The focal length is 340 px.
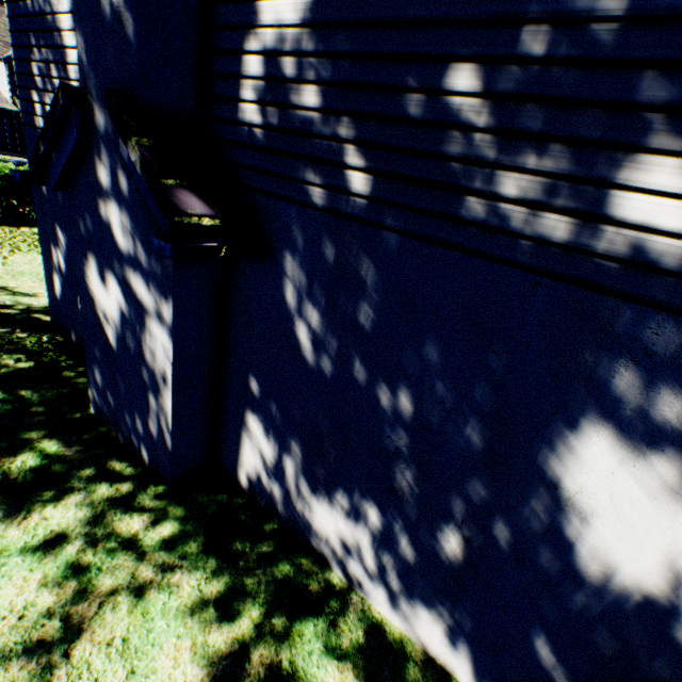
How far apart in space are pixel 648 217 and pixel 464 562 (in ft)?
8.75

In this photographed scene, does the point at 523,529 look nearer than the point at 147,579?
Yes

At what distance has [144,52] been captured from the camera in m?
2.64

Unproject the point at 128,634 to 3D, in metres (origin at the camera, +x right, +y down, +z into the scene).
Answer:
(-1.79, 2.47, 2.87)

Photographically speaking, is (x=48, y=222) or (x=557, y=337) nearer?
(x=557, y=337)

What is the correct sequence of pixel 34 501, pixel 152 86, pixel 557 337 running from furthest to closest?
pixel 34 501 → pixel 152 86 → pixel 557 337

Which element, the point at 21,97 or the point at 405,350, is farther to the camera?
the point at 21,97

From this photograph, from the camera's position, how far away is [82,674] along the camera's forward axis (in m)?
2.60

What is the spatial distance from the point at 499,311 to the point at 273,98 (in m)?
2.41

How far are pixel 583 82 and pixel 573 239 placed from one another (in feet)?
2.47

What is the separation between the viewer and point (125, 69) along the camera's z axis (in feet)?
8.99

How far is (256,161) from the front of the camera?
298cm

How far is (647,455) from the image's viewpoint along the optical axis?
1909 millimetres

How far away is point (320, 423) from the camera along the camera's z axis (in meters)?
3.29

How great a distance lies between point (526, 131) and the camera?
1.87 metres

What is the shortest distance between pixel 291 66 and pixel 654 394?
322 centimetres

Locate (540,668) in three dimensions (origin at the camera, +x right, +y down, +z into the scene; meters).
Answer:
(1.52, 2.48, 2.59)

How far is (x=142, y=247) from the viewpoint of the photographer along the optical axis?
3217 millimetres

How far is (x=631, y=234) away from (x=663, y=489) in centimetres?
142

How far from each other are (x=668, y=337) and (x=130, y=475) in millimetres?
5206

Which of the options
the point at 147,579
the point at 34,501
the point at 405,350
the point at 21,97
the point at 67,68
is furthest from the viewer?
the point at 21,97

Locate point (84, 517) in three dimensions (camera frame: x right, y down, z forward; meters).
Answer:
(-2.74, 1.88, 3.64)

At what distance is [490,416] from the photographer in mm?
2350
